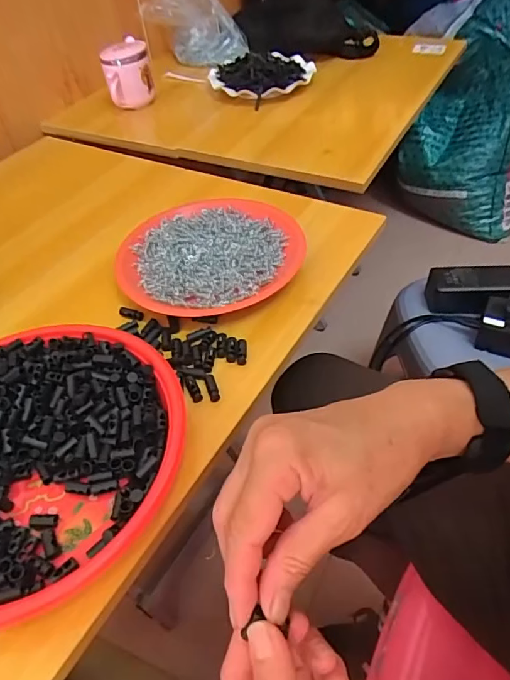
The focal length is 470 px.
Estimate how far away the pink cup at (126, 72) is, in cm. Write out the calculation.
Endpoints: (125, 36), (143, 107)
Physical size ≈ 12.7 cm
Size in pixels = √((143 − 125)² + (107 − 36)²) = 73 px
Depth = focal length × physical size ÷ size in pixels = 470 × 12.7 ÷ 73 = 81.8 cm
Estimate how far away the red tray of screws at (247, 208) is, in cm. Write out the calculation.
Endpoints: (115, 276), (305, 239)
Physical size ≈ 20.5 cm
Size in pixels = √((305 − 115)² + (276 − 239)²) = 194 px
Depth = focal length × physical size ÷ size in pixels = 470 × 20.5 ÷ 194 = 49.7 cm
